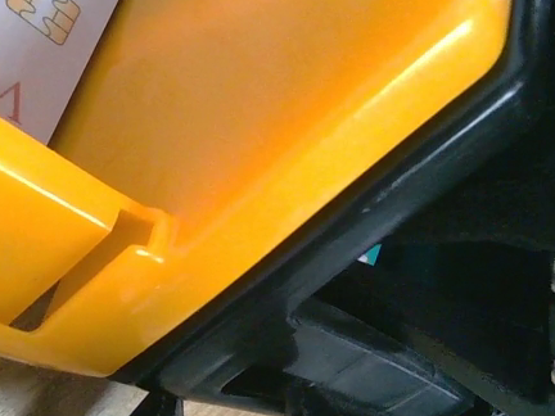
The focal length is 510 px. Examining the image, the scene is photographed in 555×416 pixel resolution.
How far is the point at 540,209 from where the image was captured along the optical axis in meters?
0.064

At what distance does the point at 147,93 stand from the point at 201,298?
0.105 ft

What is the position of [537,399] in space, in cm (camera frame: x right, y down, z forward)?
(4.3, 3.2, 8.5)

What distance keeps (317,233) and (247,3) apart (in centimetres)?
3.2

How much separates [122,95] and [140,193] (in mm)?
21

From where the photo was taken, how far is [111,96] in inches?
3.20

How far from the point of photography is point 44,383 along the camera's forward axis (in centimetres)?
9.1

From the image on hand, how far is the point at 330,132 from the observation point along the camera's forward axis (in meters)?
0.054

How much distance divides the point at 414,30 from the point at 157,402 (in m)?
0.067

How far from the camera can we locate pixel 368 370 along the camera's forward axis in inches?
3.65

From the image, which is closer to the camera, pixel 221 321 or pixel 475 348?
pixel 221 321

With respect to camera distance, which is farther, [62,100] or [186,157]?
[62,100]

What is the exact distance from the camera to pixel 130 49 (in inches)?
3.30

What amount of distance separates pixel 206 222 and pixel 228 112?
0.56 inches

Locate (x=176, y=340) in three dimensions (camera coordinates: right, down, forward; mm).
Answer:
(-14, 19, 70)

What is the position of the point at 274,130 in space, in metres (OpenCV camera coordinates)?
(0.000, -0.009, 0.057)

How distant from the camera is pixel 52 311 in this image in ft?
0.197

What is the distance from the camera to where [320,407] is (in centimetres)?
8.0

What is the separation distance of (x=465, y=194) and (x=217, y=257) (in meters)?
0.034

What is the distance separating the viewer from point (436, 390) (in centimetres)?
10.7

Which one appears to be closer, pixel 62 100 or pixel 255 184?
pixel 255 184
